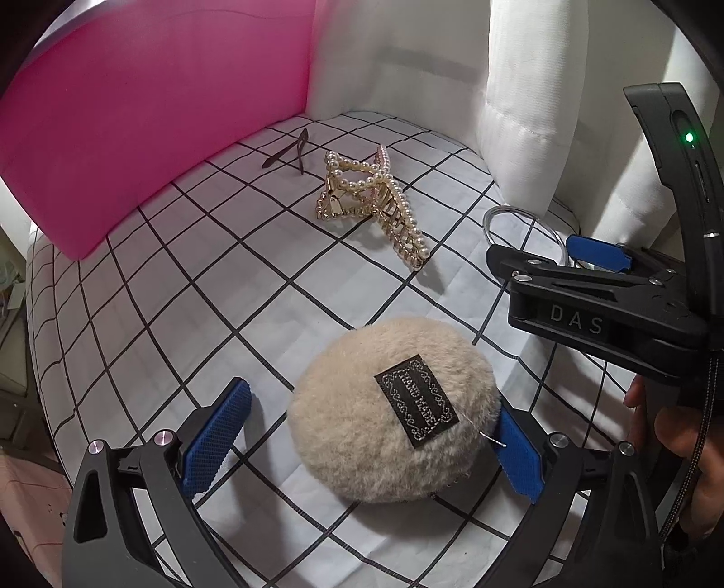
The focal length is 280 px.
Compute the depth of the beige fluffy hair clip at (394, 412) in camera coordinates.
7.2 cm

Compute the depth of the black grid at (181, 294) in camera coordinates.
13.5 cm

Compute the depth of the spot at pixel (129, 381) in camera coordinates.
10.5 cm

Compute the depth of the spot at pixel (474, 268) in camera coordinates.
15.4 cm

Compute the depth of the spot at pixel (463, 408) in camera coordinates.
7.3 cm

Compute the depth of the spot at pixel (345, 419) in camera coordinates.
7.3 cm

